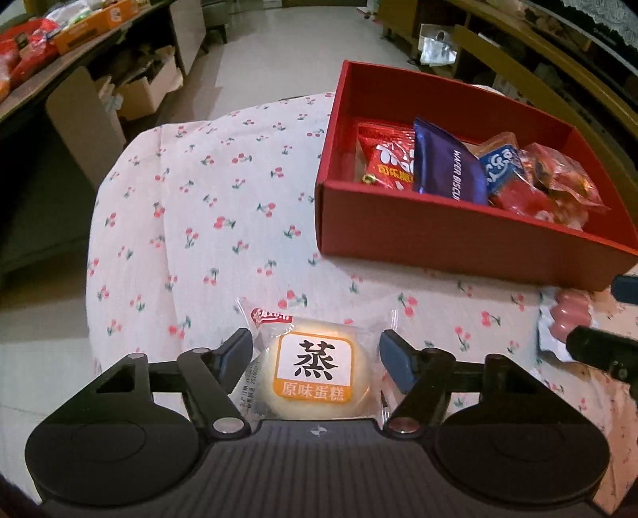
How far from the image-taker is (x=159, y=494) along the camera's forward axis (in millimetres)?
35

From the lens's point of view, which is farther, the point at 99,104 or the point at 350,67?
the point at 99,104

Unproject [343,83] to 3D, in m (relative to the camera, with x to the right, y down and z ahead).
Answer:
(0.020, -0.150, 0.208)

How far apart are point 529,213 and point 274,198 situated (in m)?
0.214

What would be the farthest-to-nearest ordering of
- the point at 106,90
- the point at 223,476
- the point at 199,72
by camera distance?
the point at 199,72
the point at 106,90
the point at 223,476

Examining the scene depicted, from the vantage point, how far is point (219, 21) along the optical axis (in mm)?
1031

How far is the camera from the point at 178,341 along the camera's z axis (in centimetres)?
17.7

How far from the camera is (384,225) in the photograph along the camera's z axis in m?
0.171

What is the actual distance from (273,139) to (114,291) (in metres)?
0.202

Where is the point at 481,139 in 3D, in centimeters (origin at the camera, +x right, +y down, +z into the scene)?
(18.5, -14.7, 28.1)

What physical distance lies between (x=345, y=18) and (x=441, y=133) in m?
1.943

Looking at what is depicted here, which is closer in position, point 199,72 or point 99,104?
point 99,104

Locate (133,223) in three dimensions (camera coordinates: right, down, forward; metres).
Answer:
(-0.153, -0.037, 0.211)

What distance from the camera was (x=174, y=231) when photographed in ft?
0.720

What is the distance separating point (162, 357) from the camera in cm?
16.7

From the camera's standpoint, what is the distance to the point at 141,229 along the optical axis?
211 mm

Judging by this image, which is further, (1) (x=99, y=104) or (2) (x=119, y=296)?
(1) (x=99, y=104)

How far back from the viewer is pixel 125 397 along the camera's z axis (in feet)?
0.199

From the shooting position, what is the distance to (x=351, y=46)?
3.630 ft

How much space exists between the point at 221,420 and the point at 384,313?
146 mm

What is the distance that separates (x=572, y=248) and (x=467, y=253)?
0.084 meters

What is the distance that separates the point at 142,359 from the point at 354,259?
15.5 centimetres

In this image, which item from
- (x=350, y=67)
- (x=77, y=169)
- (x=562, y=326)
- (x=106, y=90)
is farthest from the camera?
(x=106, y=90)
